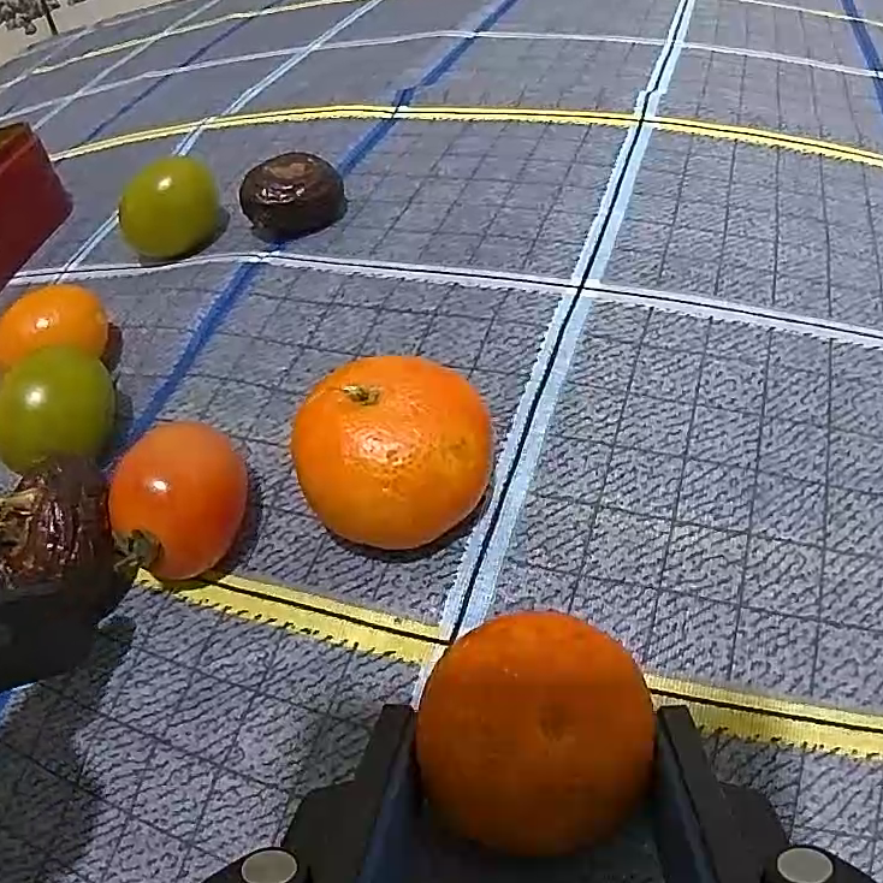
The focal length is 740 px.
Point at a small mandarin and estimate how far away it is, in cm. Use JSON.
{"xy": [534, 769], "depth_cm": 10.0}
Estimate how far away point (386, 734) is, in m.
0.106
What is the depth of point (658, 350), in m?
0.180
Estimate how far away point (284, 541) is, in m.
0.157
